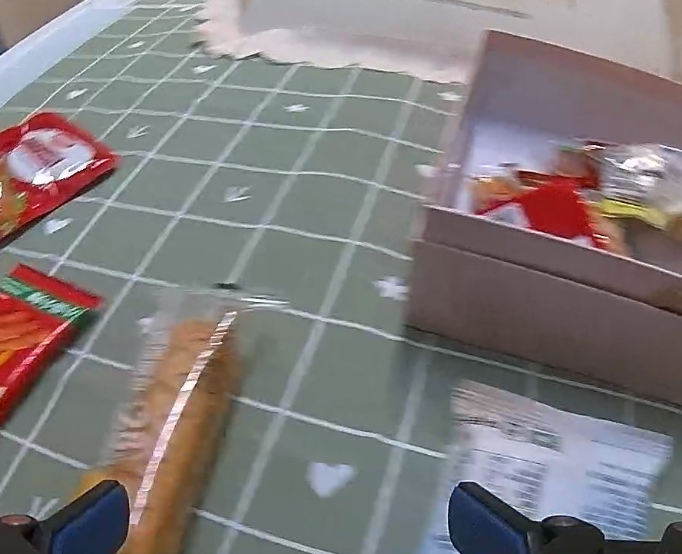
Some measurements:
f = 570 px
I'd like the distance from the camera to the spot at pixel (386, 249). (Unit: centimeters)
28.8 cm.
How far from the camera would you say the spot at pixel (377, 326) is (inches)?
10.0 in.
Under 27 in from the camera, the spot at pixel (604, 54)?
Yes.
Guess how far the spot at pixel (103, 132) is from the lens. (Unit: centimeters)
37.8 cm.
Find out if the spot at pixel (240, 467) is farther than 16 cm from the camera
Yes.
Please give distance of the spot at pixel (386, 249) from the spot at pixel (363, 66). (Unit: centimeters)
21.2 cm.
